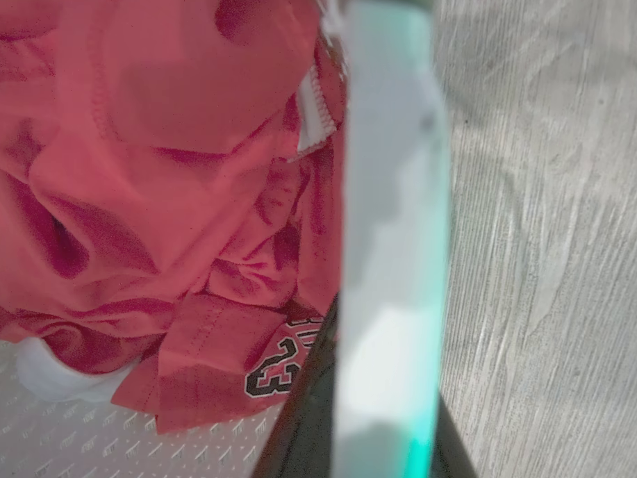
Given 100 millimeters, is the spot at [8, 276] nearer the camera than that?
A. No
B. Yes
=> A
Work out how far the spot at [133, 370] is from the camera's viewpoint.
A. 226 millimeters
B. 479 millimeters
=> A
What is the distance between the spot at [133, 370] and the spot at [8, 276], measured point to point?
A. 165 millimeters
B. 45 millimeters
C. 23 millimeters
D. 86 millimeters
=> D
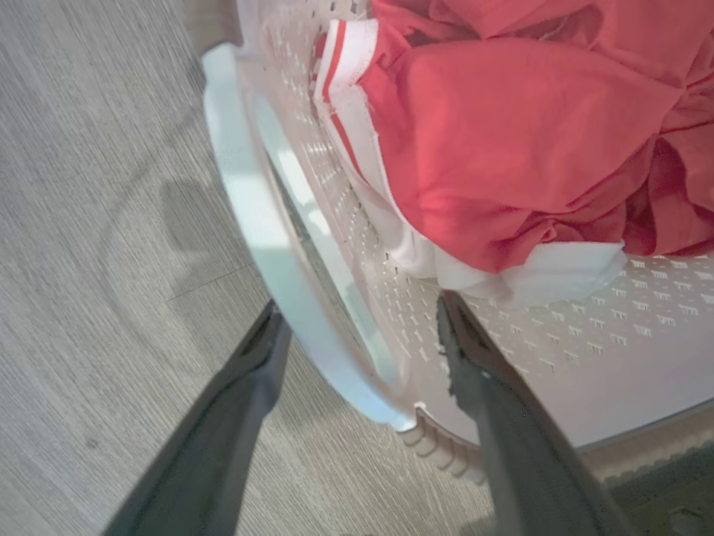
Given 110 millimeters, is the spot at [635, 189] nearer the camera than that?
A. No
B. Yes
=> A
Work out how far the spot at [327, 476] is from the camera's viewpoint.
A. 201 millimeters
B. 124 millimeters
C. 523 millimeters
D. 324 millimeters
=> D
What is the distance between the spot at [506, 208] and the spot at [635, 189], measured point to point?
A. 79 millimeters
B. 42 millimeters
=> A
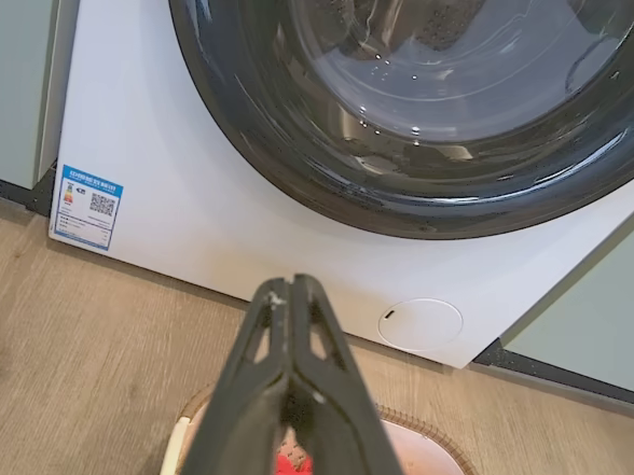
Given 1000 millimeters, is the spot at [49, 200] nearer the camera than that?
A. Yes
B. No
=> A
Work out how far the spot at [68, 453] is from the camera's viewpoint.
A. 512 millimeters
B. 267 millimeters
=> A
What is the distance between the spot at [437, 296] and the spot at [490, 179], measured point to point?
A. 128 millimeters
B. 533 millimeters
C. 331 millimeters
D. 206 millimeters
=> D
